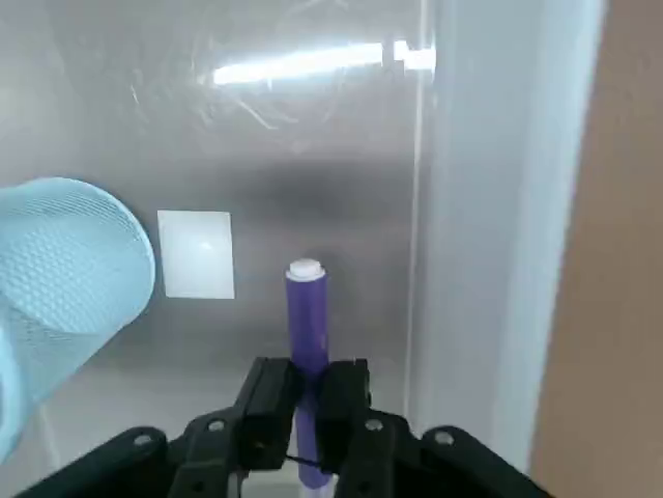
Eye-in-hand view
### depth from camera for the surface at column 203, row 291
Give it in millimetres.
I'd say 206 mm.

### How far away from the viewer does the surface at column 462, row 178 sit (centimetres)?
19.1 cm or so.

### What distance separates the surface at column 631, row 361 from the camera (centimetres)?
Close to 22.2 cm.

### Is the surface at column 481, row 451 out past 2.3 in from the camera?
Yes

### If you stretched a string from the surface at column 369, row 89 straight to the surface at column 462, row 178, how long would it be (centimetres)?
Approximately 6.0 cm.

